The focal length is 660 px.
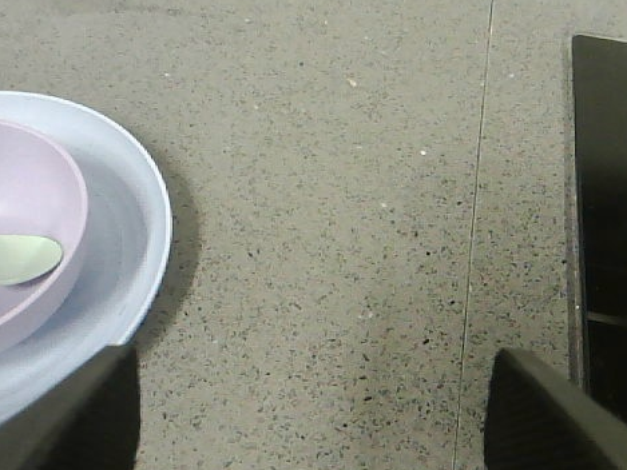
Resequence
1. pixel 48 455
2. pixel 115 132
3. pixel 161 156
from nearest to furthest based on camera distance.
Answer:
pixel 48 455 → pixel 115 132 → pixel 161 156

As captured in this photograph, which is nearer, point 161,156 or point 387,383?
point 387,383

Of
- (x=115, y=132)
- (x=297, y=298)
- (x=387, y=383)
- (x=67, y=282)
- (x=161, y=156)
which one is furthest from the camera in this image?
(x=161, y=156)

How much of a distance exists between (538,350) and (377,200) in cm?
12.6

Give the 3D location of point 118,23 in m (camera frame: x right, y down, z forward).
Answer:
(-0.146, -0.159, 0.502)

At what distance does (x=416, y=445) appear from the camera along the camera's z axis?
0.31 metres

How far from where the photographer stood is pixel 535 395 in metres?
0.10

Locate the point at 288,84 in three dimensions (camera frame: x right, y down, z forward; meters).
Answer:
(-0.018, -0.106, 0.465)

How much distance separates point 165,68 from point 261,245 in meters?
0.17

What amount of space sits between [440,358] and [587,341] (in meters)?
0.08

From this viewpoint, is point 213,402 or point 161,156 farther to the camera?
point 161,156

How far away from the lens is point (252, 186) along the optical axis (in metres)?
0.41

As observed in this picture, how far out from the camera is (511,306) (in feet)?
1.18

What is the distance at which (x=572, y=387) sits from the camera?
101 mm

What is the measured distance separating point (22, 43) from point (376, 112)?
0.858 ft

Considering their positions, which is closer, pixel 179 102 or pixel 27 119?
pixel 27 119

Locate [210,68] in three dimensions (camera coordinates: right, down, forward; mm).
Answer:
(-73, -119, 473)

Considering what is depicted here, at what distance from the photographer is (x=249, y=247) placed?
1.245 ft

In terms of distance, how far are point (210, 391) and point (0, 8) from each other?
1.186ft

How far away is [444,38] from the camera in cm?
50.2

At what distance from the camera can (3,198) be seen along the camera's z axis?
370 mm

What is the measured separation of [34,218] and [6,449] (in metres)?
0.31

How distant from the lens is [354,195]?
405 mm
